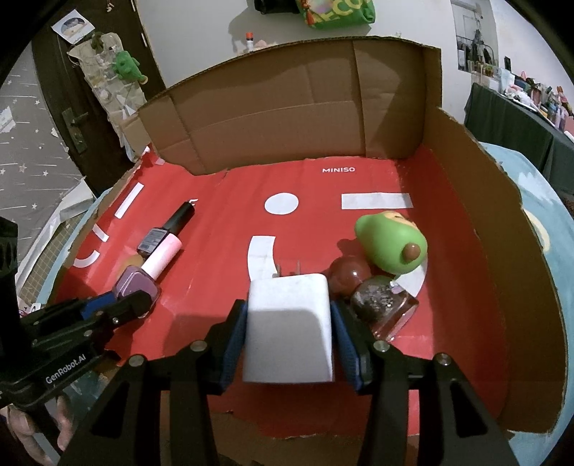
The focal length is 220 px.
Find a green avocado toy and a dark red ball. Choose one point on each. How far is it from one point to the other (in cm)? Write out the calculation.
Green avocado toy: at (390, 247), depth ≈ 10.8 cm
Dark red ball: at (348, 276), depth ≈ 11.7 cm
Offset in the image plane ≈ 2.7 cm
Depth offset = 11.7 - 10.8 = 0.9 cm
Distance = √(offset in the image plane² + depth offset²) = √(2.7² + 0.9²) = 2.8 cm
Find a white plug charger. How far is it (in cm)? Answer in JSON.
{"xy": [288, 329], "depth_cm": 9.8}
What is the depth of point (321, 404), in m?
0.095
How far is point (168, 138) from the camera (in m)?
0.242
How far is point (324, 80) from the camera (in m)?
0.164
